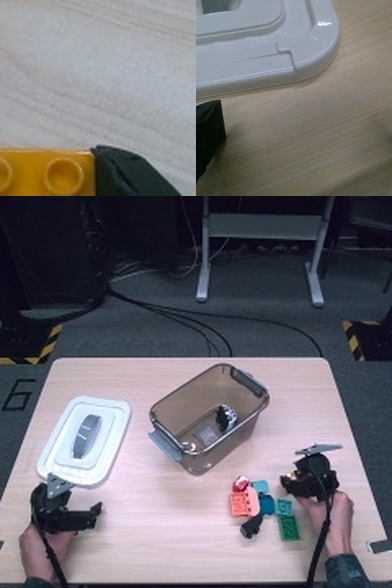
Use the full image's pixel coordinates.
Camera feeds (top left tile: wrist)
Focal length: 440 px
> what is distance between the spot at pixel (76, 186) and the spot at pixel (179, 46)
Options: 3 in | 2 in | 1 in
3 in
> I'd like to know the distance between the spot at pixel (11, 2) and the spot at pixel (106, 163).
Options: 3 in | 4 in
3 in
> How far is the spot at pixel (136, 165) to the spot at pixel (189, 140)? Use inches. Roughly is fine.
2 in.
